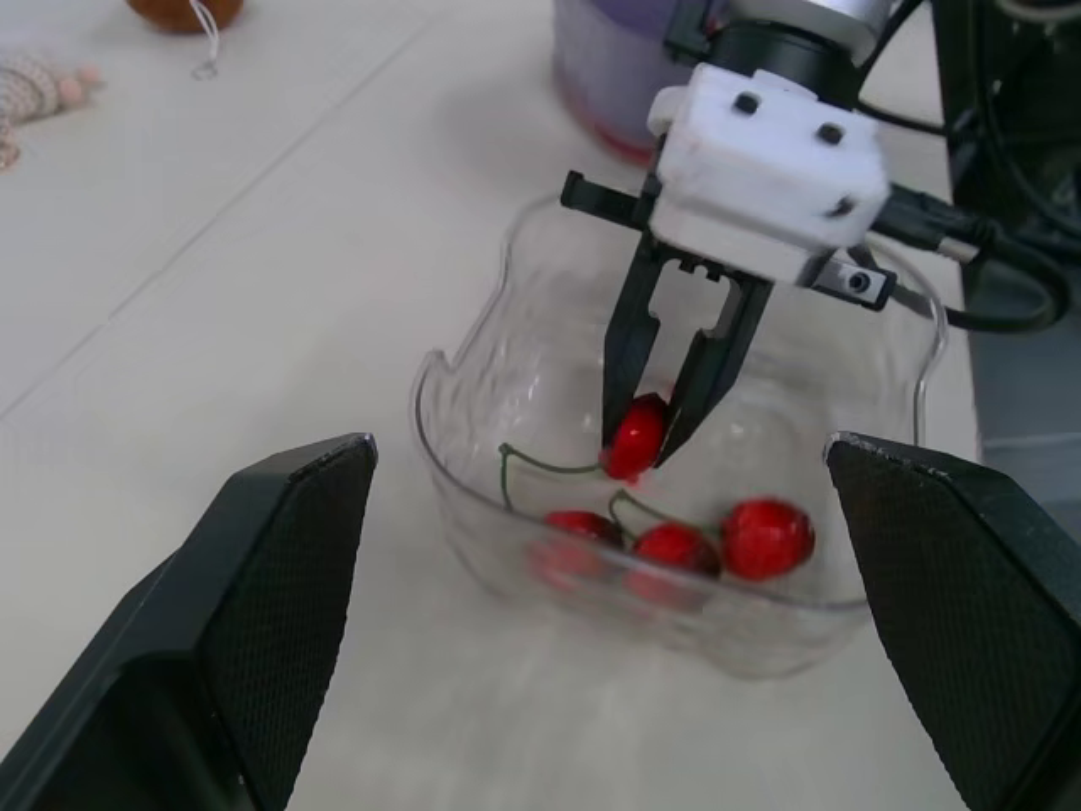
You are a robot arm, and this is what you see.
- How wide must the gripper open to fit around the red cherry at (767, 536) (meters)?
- It's about 0.030 m across.
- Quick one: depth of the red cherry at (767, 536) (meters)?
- Somewhere near 0.218 m.
